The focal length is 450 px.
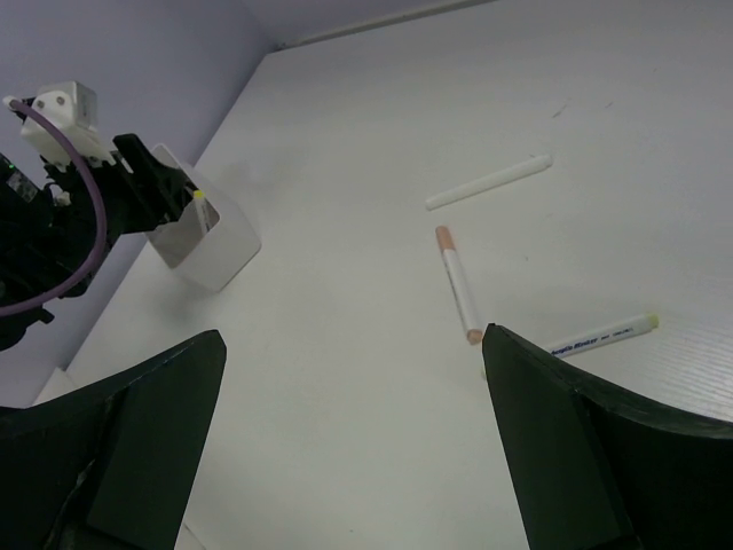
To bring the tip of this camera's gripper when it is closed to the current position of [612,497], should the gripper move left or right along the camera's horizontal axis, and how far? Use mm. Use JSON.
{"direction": "right", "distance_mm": 43}

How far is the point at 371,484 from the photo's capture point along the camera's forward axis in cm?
35.3

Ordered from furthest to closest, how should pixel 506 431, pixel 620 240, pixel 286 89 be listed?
pixel 286 89 > pixel 620 240 > pixel 506 431

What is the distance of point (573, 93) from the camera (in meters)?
0.423

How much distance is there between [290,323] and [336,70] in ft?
1.417

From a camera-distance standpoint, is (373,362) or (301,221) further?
(301,221)

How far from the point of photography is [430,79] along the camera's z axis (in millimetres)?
557

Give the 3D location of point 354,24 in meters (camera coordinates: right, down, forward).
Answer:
(-0.025, -0.440, 0.779)

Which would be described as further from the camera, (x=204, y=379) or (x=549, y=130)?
(x=549, y=130)

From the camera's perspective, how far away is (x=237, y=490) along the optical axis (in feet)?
1.389

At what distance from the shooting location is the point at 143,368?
0.105 m

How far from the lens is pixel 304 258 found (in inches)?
20.78

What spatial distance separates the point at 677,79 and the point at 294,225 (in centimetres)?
41.2

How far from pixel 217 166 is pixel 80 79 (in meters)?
0.233

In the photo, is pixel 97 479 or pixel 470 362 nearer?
pixel 97 479

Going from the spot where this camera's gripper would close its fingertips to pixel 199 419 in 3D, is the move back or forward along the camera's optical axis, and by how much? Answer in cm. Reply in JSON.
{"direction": "back", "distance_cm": 2.2}

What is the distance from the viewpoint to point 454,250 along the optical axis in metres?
0.409

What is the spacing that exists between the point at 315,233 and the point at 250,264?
0.106 m

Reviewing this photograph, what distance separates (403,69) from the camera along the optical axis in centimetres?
60.0

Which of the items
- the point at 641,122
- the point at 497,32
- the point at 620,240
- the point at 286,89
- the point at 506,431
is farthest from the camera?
the point at 286,89

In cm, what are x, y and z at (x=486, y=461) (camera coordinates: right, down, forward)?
(8.2, 12.7, 31.4)

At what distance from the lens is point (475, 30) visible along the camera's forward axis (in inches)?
21.81

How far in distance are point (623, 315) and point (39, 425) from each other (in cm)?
32.8

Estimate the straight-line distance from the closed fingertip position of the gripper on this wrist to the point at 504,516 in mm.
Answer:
218

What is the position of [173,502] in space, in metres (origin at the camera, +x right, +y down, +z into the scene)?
(-0.048, 0.055, 0.110)

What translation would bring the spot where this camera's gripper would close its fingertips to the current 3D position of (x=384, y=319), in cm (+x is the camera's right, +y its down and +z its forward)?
(2.0, 1.9, 27.3)

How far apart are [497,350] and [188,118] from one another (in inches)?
33.00
